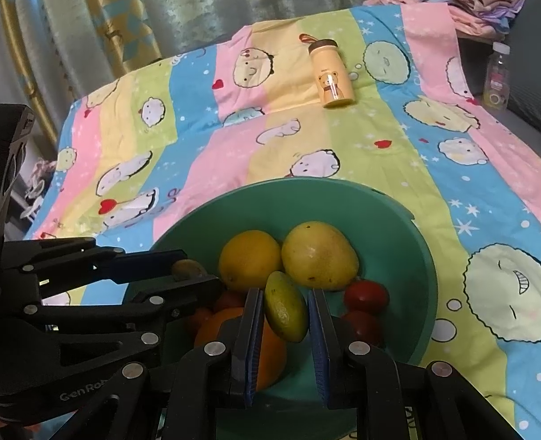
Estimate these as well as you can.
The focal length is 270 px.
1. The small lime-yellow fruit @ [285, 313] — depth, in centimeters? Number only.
10.8
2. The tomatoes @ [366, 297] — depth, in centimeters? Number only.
19.0
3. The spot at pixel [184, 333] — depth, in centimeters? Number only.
20.9
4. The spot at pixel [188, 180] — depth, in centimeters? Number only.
43.0
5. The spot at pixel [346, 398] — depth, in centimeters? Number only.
6.4
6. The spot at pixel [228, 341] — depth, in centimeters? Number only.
8.4
